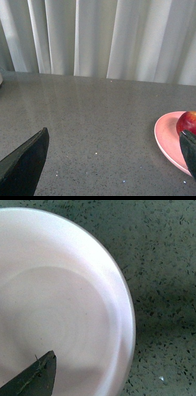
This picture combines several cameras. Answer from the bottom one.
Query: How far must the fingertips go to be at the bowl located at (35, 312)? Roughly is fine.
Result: 8 centimeters.
